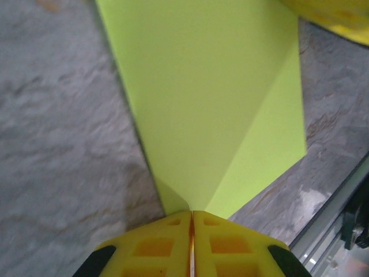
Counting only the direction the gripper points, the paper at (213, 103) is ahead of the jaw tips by 1.5cm.
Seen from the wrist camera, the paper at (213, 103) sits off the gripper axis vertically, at 4.6cm up.
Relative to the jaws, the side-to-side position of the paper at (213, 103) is 0.9cm to the right.
